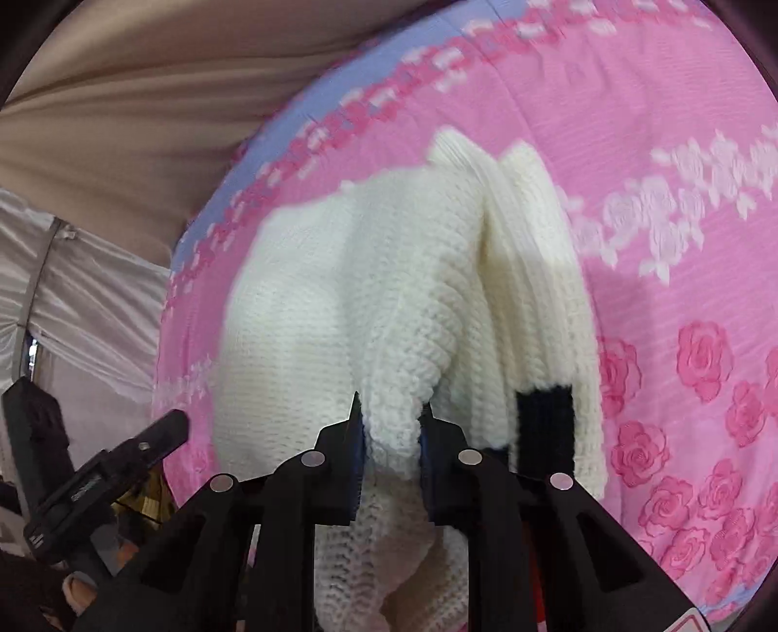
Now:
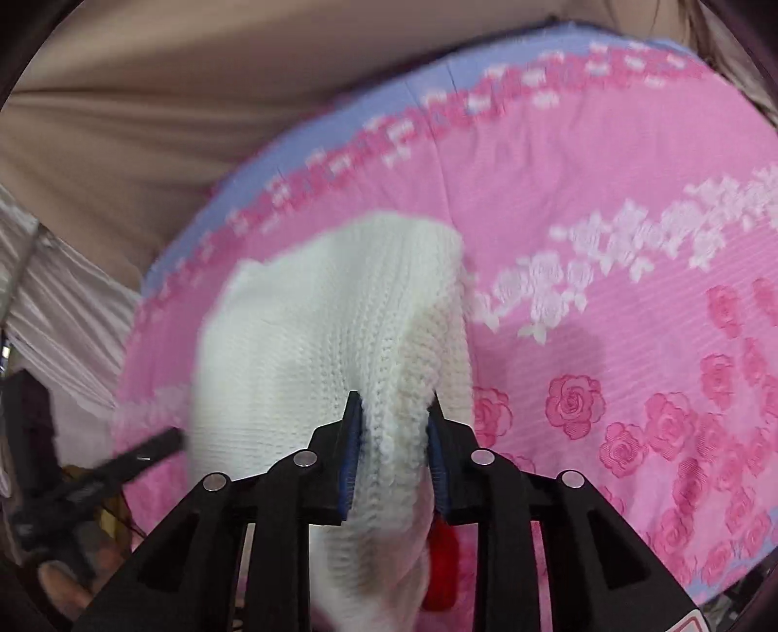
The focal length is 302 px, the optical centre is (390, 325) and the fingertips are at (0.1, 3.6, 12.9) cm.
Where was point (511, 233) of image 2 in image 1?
[611, 155]
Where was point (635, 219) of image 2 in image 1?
[729, 152]
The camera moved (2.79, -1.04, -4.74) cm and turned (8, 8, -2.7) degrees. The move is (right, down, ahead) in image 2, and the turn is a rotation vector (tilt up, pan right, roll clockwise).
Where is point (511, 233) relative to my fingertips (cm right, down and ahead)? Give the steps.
In image 1: (611, 155)
Lens distortion: too large to triangulate
Estimated depth: about 19.8 cm
Right of the camera: about 8.8 cm
Down from the camera: about -6.6 cm
Offset = (right, down, depth) - fingertips = (8.8, -6.6, 19.8) - (0.1, 3.6, 12.9) = (8.7, -10.2, 6.9) cm
If I closed now, would that point be between the fingertips? no
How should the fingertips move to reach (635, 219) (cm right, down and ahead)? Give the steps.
In image 1: (729, 152)
Lens distortion: too large to triangulate
Estimated depth: about 15.2 cm
Right of the camera: about 17.5 cm
Down from the camera: about -7.6 cm
Offset = (right, down, depth) - fingertips = (17.5, -7.6, 15.2) - (0.1, 3.6, 12.9) = (17.4, -11.2, 2.3) cm
If I closed now, would that point be between the fingertips? no
